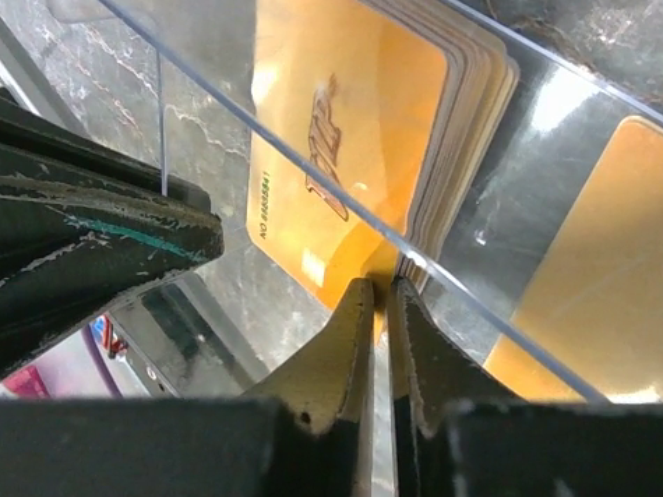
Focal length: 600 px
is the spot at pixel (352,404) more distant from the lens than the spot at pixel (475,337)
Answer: no
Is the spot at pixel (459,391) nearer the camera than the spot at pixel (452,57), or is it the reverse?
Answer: The spot at pixel (459,391) is nearer the lens.
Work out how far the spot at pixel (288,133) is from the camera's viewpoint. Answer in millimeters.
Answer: 140 millimetres, roughly.
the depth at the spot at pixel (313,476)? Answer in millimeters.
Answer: About 48 millimetres.
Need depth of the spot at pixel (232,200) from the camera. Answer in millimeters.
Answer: It's about 222 millimetres away.
